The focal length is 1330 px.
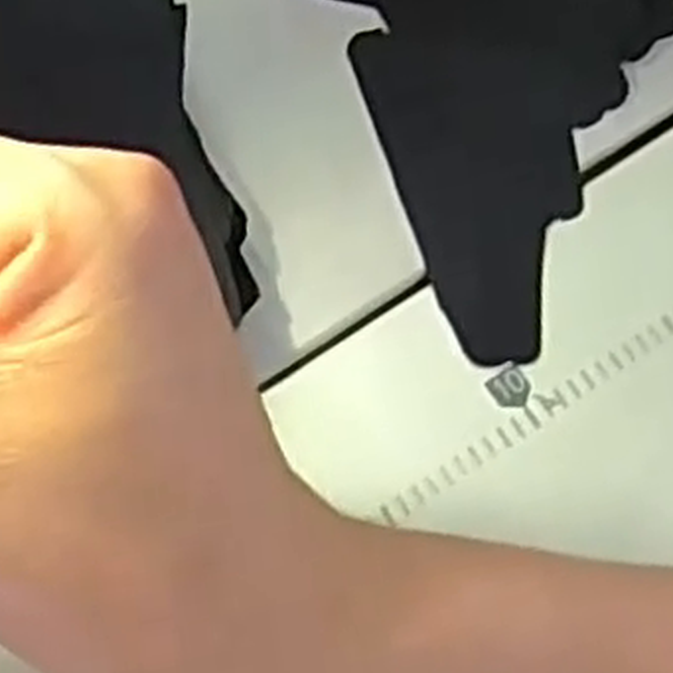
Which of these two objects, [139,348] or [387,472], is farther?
[387,472]

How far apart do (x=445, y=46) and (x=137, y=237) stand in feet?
0.759

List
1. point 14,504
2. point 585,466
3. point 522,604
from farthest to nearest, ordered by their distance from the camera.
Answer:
point 585,466, point 522,604, point 14,504

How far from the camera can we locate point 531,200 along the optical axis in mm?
400

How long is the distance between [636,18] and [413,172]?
0.271 ft

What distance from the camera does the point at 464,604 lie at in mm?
221

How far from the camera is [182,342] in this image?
0.640 feet

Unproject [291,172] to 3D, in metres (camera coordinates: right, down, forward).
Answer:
(-0.013, -0.048, 0.390)

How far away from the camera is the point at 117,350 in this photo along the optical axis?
19.1 cm

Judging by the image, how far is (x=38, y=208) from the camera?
0.192m

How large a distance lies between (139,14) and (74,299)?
205 mm

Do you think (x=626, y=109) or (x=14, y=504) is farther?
(x=626, y=109)

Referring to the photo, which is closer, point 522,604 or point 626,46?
point 522,604

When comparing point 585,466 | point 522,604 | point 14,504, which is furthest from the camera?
point 585,466

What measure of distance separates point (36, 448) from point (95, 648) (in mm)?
30

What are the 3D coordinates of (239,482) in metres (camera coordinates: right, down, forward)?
(-0.014, 0.022, 0.198)

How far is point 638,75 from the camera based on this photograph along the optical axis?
0.408 m

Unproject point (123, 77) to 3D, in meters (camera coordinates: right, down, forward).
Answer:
(-0.060, -0.072, 0.367)

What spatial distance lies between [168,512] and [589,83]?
0.835 ft

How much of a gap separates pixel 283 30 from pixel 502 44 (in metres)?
0.067

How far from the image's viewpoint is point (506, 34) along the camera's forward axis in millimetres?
403

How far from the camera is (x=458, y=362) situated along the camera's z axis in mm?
386

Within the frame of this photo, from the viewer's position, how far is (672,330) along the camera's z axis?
38.9 centimetres
